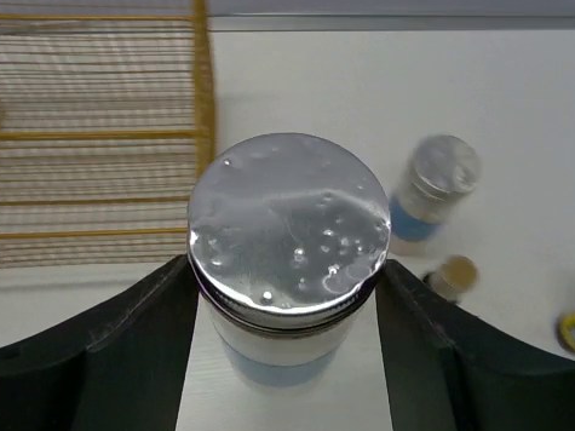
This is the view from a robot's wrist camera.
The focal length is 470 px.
1. Tell me which of pixel (404, 92) and the silver lid at (291, 228) is more distant from the lens.
Pixel (404, 92)
2. how much deeper in the frame is pixel (13, 310) than pixel (448, 164)
Use m.
0.082 m
3. Which lies at a shorter distance from the camera: pixel (126, 398) or pixel (75, 51)?
Pixel (126, 398)
4. i need the depth for pixel (234, 429)
Use m.
0.432 m
5. Could you estimate how far pixel (160, 285) is from the camera? Use m.
0.116 m
6. What distance separates pixel (234, 429) from the silver lid at (291, 228)? Use m.
0.363 m
